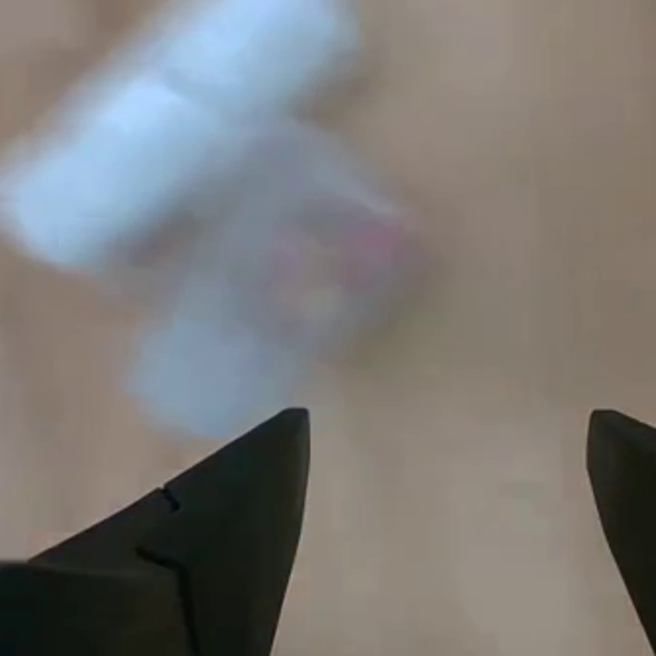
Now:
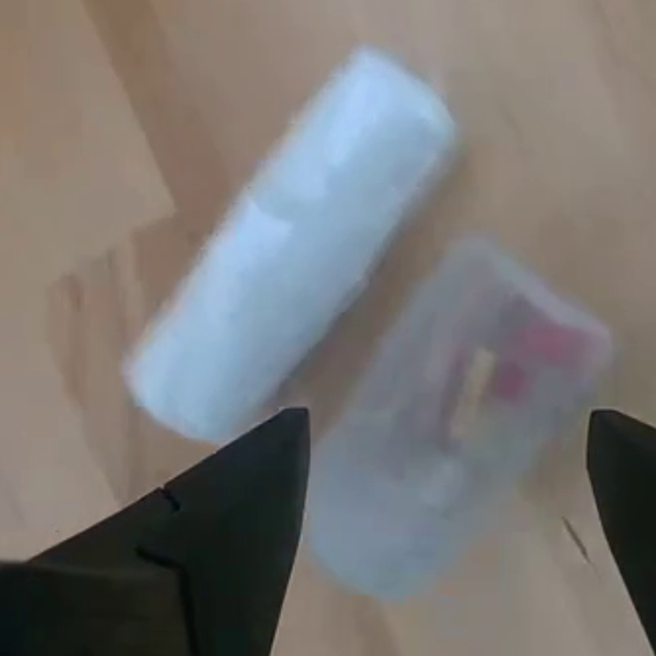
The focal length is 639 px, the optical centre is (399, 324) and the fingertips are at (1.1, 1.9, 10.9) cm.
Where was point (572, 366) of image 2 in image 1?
[393, 261]
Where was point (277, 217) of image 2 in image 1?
[162, 84]
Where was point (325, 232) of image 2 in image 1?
[203, 109]
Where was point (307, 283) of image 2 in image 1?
[187, 149]
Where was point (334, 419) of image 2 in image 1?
[181, 271]
